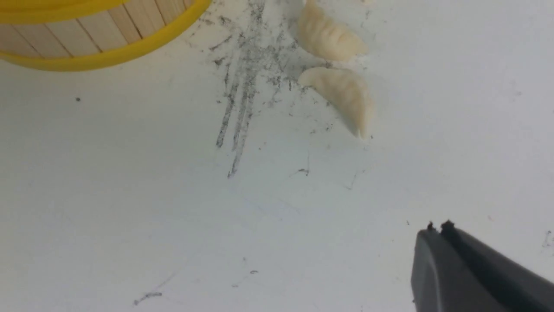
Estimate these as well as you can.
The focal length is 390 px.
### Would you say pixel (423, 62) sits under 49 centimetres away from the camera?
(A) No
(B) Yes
(B) Yes

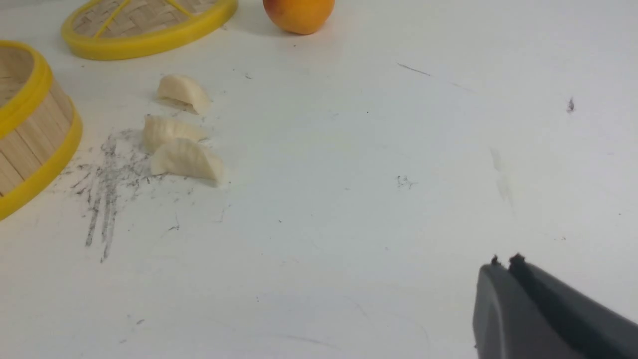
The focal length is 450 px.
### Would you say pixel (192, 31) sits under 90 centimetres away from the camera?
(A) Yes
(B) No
(A) Yes

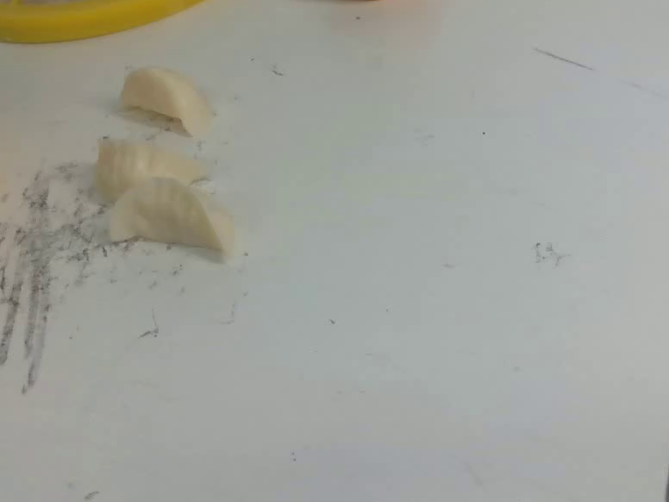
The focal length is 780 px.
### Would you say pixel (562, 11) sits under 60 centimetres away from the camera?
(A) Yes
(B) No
(A) Yes

